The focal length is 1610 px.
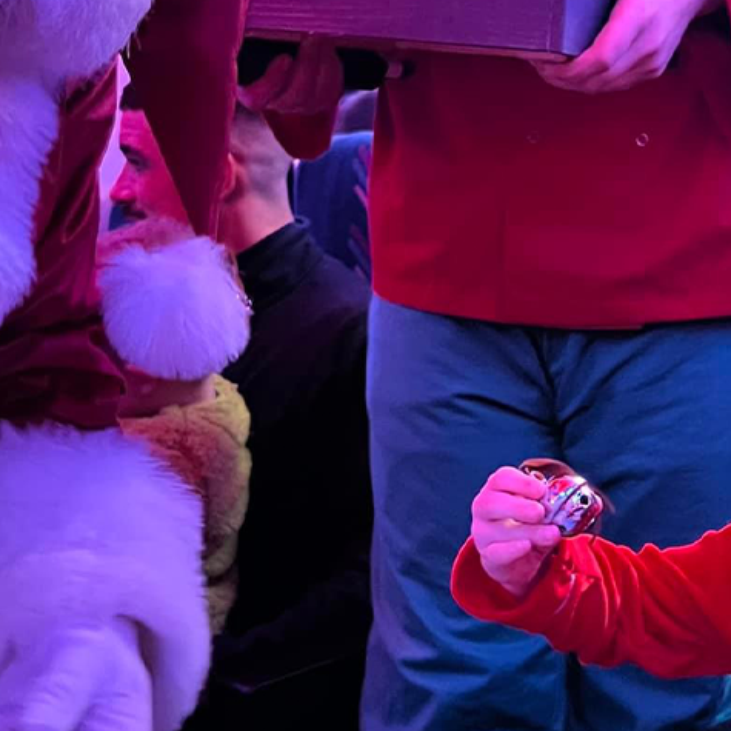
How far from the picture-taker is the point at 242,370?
2339mm

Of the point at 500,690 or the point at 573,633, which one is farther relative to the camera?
the point at 500,690

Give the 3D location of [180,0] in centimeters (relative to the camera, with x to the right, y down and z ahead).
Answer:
(-10, -21, 91)

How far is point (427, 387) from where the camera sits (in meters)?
1.35

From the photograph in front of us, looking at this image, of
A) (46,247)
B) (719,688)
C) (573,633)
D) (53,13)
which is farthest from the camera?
(719,688)

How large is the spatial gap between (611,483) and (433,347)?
187 mm

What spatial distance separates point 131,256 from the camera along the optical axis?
1161 mm

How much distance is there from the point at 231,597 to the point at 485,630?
87cm

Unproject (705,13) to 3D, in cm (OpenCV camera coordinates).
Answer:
(25, -26, 118)

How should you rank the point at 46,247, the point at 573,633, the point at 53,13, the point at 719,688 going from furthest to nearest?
the point at 719,688
the point at 573,633
the point at 46,247
the point at 53,13

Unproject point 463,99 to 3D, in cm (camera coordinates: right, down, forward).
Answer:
(8, -22, 130)

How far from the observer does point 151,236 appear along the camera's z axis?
67.1 inches

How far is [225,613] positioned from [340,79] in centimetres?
104

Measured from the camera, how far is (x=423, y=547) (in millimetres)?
1389

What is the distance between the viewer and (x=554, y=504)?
103 cm

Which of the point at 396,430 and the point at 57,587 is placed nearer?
the point at 57,587

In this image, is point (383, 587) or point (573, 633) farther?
point (383, 587)

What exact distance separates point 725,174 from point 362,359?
108 cm

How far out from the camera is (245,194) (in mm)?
2336

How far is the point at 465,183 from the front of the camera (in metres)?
1.30

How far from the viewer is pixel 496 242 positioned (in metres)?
1.28

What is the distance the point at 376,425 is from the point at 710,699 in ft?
1.22

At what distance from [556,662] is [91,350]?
0.61m
